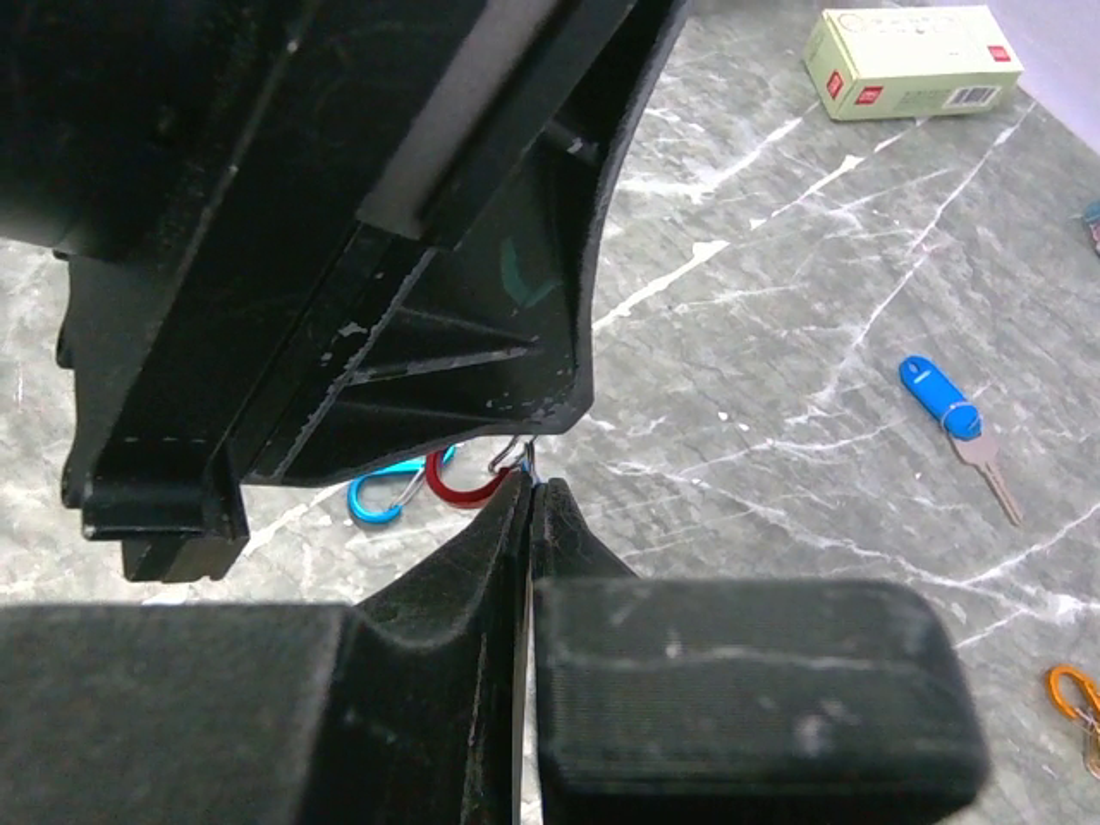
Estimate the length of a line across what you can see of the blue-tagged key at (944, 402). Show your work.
Physical span: about 4.9 cm
Endpoints: (904, 359), (977, 436)
Span in the image = sqrt((977 - 904)^2 + (436 - 359)^2) = 106 px
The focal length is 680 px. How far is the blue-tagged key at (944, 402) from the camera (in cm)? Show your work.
Depth = focal length * physical span / span in the image = 680 * 4.9 / 106 = 31.4 cm
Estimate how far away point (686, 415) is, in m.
0.307
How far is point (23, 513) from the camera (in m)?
0.243
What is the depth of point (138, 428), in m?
0.062
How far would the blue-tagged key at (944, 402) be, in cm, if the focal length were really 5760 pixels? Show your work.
Depth = focal length * physical span / span in the image = 5760 * 4.9 / 106 = 266.3 cm
